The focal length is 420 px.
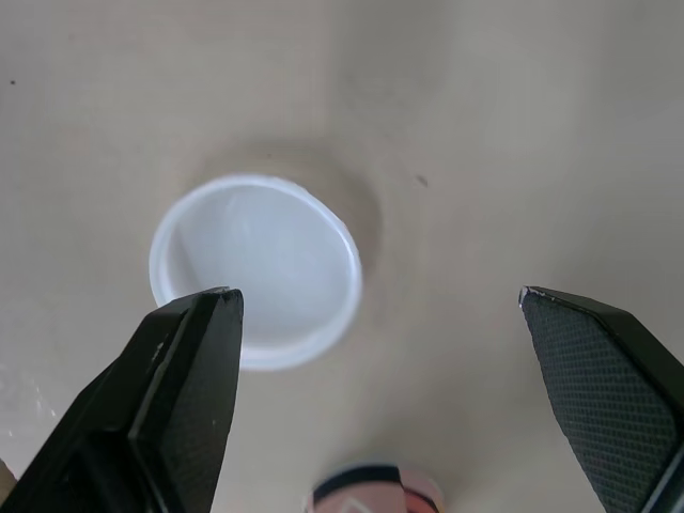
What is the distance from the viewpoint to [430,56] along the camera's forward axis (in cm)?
11.4

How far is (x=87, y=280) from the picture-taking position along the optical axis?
140 millimetres

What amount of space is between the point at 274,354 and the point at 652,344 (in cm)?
10.6

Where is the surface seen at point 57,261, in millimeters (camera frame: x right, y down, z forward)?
(-93, 2, 137)

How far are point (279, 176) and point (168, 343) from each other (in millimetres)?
70

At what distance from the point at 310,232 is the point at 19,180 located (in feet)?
0.293

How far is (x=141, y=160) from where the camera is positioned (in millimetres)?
124

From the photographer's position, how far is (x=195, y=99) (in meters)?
0.118

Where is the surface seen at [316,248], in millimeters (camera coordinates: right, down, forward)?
(-8, -2, 134)

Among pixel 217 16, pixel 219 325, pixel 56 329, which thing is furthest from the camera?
pixel 56 329

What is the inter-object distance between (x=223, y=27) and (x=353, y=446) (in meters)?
0.150

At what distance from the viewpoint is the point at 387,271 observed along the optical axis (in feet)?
0.453

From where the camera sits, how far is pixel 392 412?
15.9cm

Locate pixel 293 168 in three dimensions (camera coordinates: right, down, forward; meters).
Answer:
(-0.015, -0.026, 0.125)

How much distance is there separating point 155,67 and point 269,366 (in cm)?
9.7

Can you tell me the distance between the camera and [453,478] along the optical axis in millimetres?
171

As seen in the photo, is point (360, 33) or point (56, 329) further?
point (56, 329)

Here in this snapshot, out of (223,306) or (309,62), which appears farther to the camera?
(309,62)

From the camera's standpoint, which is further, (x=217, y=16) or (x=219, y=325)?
(x=217, y=16)

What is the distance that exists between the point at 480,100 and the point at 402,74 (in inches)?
0.92

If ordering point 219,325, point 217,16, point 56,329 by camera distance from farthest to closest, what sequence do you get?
point 56,329
point 217,16
point 219,325

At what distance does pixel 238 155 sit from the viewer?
0.405 feet

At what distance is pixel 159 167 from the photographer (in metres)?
0.125
